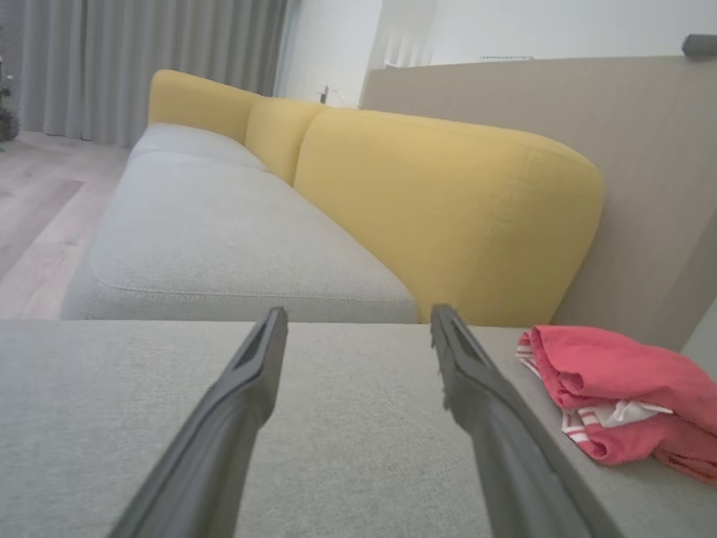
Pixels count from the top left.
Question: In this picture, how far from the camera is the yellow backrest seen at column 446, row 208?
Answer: 72.9 cm

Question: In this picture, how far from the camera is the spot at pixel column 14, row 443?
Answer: 19.3 cm

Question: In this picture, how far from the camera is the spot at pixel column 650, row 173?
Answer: 70.6 cm

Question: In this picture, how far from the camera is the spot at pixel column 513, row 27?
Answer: 135.8 cm

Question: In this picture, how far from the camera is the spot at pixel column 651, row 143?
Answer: 70.9 cm

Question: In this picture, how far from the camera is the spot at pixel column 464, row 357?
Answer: 8.4 cm

